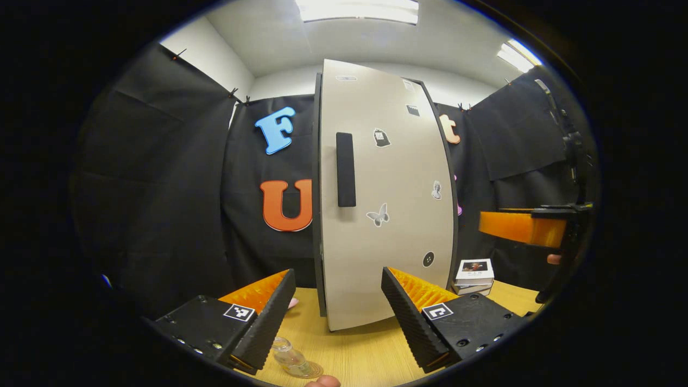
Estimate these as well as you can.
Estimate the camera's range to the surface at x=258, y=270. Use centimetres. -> 75.2 centimetres
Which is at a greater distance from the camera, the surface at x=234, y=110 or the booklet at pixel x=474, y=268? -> the surface at x=234, y=110
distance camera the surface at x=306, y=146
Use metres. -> 0.857 metres
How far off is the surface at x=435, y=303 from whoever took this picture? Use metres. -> 0.077 metres
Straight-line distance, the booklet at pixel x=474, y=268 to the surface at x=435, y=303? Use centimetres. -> 68.4 centimetres
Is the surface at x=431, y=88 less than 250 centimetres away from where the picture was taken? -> yep
